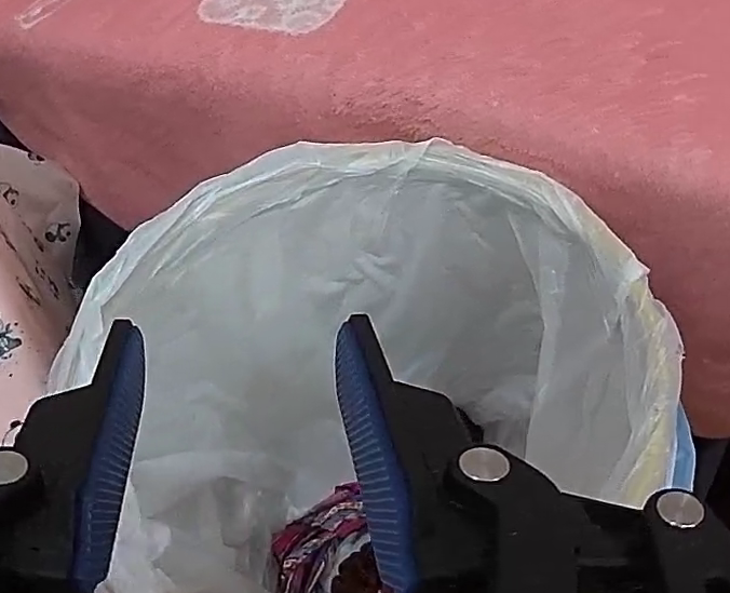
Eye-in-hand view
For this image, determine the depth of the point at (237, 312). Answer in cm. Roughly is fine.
37 cm.

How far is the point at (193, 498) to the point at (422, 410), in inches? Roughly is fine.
10 in.

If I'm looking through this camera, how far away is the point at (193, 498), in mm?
334 mm.

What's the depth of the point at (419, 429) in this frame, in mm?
100 mm.

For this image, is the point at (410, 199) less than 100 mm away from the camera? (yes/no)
No.

